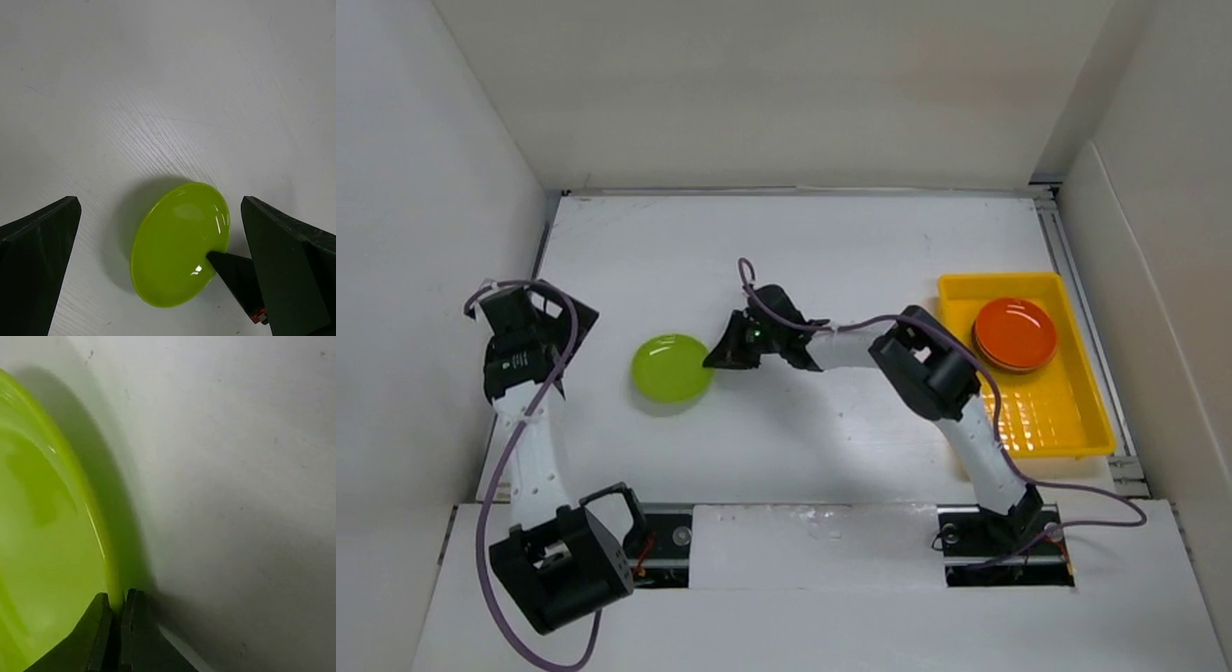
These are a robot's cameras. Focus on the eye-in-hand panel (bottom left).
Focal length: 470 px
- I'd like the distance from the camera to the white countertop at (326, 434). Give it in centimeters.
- Depth: 7.9 cm.
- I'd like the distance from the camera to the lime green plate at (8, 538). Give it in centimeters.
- Depth: 20.6 cm.
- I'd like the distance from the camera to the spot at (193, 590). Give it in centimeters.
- Depth: 12.1 cm.
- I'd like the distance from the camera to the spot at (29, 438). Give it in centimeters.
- Depth: 16.5 cm.
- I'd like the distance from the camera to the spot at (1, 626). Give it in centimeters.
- Depth: 22.6 cm.
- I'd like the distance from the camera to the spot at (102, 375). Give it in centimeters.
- Depth: 13.4 cm.
